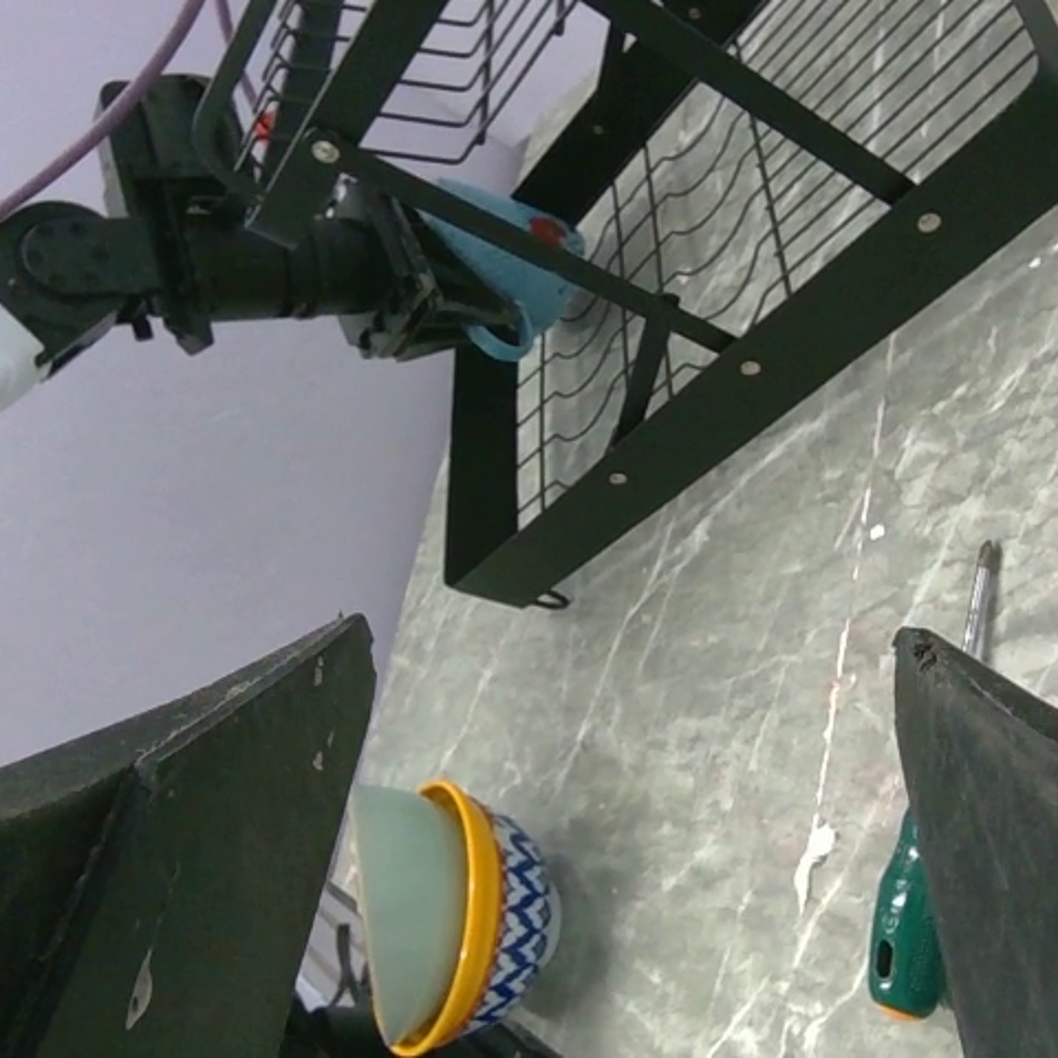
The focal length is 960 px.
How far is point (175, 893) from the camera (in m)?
0.090
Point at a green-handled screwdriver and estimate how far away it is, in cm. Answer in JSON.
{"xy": [902, 946], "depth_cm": 29.8}
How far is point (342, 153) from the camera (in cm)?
31.6
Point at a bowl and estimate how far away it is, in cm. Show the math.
Pixel: (408, 838)
Opposite edges: (361, 914), (467, 903)
Size in the image = sqrt((467 - 361)^2 + (914 - 903)^2) = 107 px
Physical size ≈ 4.6 cm
Depth = focal length * physical size / size in the image = 960 * 4.6 / 107 = 41.3 cm
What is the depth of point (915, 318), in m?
0.417
